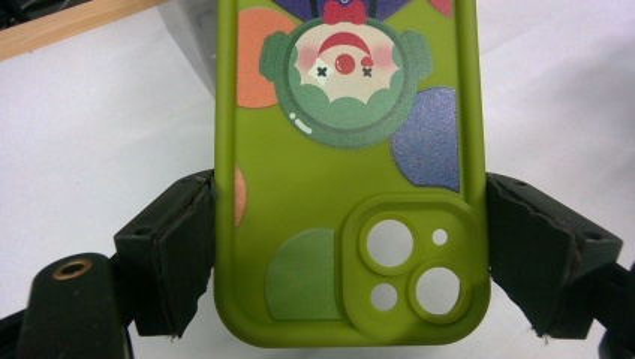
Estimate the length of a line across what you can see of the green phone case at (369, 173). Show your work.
Real size ~ 6.9 cm
Endpoints: (216, 173), (484, 173)
Size in the image = 484 - 216 = 268 px
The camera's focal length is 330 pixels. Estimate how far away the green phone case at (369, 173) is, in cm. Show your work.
Depth = focal length * real size / size in the image = 330 * 6.9 / 268 = 8.5 cm
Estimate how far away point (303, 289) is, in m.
0.081
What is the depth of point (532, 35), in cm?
26.5
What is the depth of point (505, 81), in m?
0.238
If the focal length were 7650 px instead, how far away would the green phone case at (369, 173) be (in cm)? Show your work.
Depth = focal length * real size / size in the image = 7650 * 6.9 / 268 = 197.0 cm
